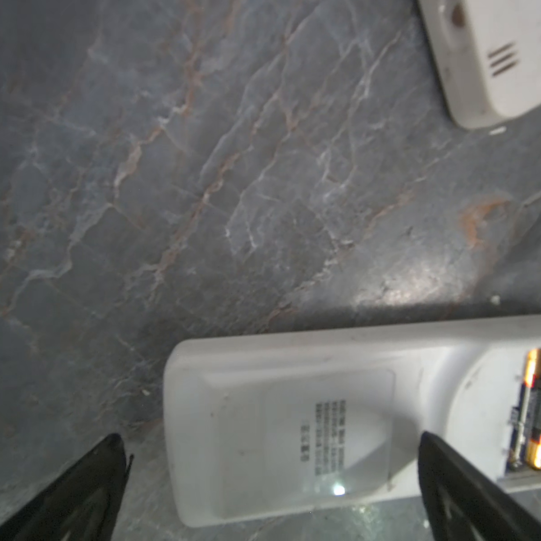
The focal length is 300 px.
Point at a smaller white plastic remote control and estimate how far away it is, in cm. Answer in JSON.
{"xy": [289, 398], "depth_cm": 8.6}
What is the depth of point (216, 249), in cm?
9.2
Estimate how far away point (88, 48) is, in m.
0.08
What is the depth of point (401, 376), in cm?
8.9
